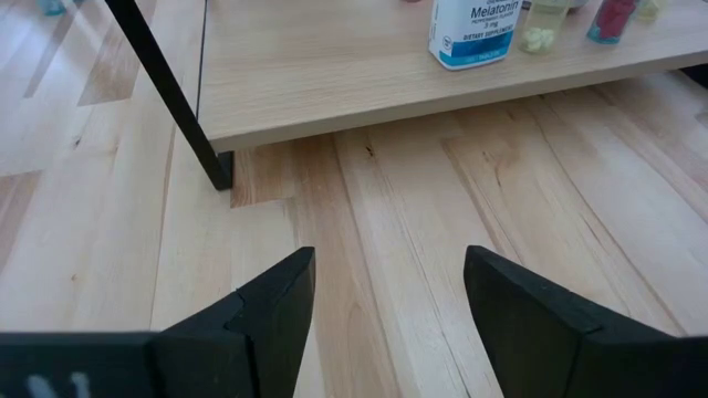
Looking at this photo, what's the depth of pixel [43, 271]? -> around 21.7 centimetres
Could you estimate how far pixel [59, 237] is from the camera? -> around 23.1 centimetres
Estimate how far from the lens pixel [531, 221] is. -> around 22.7 centimetres
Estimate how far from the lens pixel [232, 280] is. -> around 20.9 centimetres
